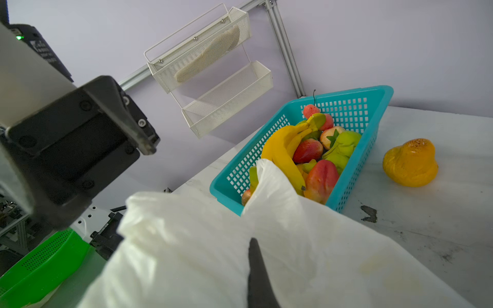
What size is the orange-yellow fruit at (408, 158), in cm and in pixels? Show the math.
Real size ≈ 7.0 cm
Edges: (406, 142), (413, 187)
Size in the image = √((413 - 406)² + (187 - 142)²) = 46 px
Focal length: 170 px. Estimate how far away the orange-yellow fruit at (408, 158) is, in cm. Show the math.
Depth = focal length · real size / size in the image = 170 · 7.0 / 46 = 25.9 cm
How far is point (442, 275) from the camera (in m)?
0.200
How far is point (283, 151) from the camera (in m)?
0.347
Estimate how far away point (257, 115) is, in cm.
77.8
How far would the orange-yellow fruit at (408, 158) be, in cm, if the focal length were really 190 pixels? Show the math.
Depth = focal length · real size / size in the image = 190 · 7.0 / 46 = 28.9 cm
